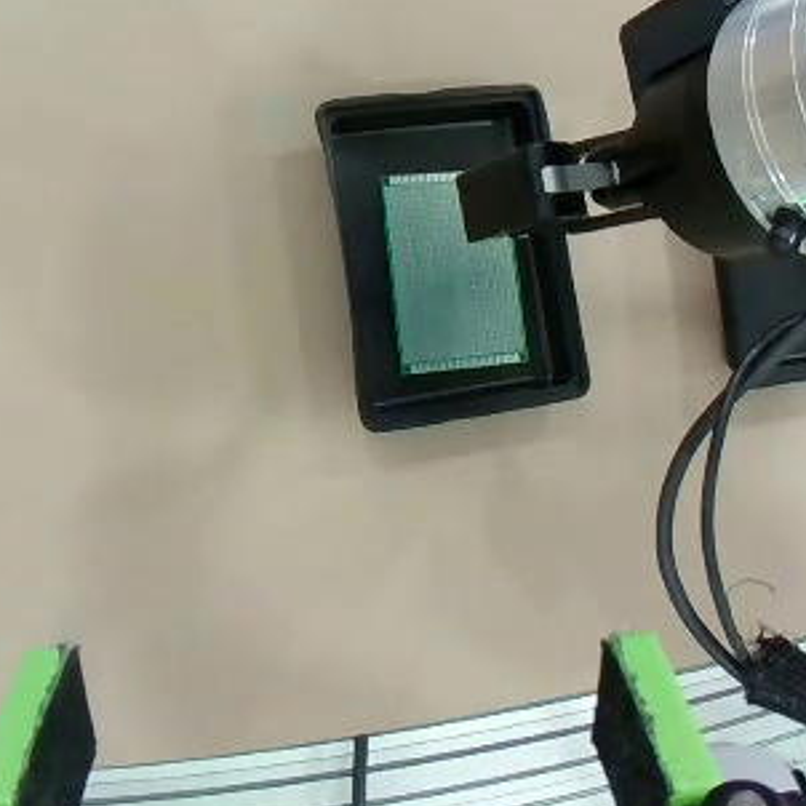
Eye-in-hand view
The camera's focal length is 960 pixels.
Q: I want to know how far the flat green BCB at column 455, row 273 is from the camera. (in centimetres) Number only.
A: 57.1
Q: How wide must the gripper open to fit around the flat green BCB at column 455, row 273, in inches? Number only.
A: 3.1
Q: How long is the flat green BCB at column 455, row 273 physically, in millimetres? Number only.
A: 118
